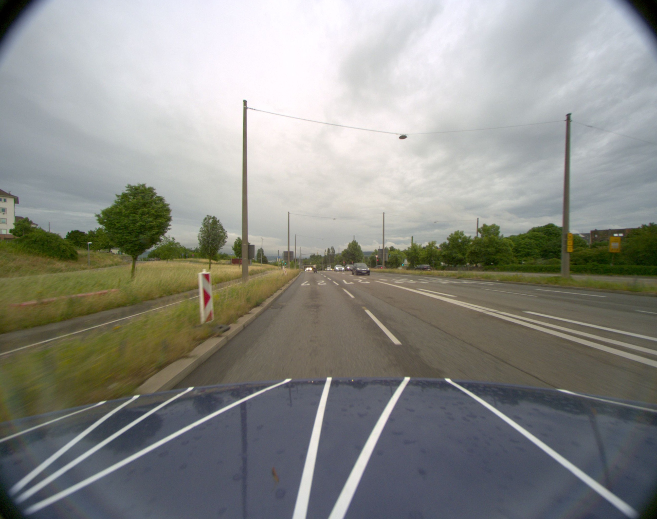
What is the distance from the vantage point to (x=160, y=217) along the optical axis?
16.7 meters

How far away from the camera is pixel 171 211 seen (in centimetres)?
1741

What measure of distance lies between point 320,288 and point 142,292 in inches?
381

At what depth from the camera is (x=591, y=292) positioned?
13.4m

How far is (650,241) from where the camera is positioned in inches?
1021

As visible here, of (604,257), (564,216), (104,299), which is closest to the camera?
(104,299)

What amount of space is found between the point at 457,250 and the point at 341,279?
42.6 m

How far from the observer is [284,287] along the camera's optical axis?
46.8 ft

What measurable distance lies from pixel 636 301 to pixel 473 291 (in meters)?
6.19

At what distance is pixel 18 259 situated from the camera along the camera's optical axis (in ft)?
88.0

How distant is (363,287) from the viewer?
14.8 meters

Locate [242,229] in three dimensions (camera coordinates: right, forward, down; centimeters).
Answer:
(-531, 1396, -195)

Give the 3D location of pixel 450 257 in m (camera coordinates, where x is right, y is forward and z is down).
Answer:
(29.22, 56.07, -1.23)

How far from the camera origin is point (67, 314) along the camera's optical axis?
810cm

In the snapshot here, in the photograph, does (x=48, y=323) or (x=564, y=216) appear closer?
(x=48, y=323)

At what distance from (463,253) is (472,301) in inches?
2073

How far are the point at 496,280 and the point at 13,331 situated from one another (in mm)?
26985

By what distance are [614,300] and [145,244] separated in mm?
26831

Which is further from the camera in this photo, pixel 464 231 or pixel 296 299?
pixel 464 231

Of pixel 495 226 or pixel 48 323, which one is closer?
pixel 48 323

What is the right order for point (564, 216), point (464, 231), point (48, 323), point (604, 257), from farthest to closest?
point (464, 231) → point (604, 257) → point (564, 216) → point (48, 323)

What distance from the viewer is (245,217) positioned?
45.9ft

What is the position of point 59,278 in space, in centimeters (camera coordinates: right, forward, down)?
(-1726, 1472, 104)
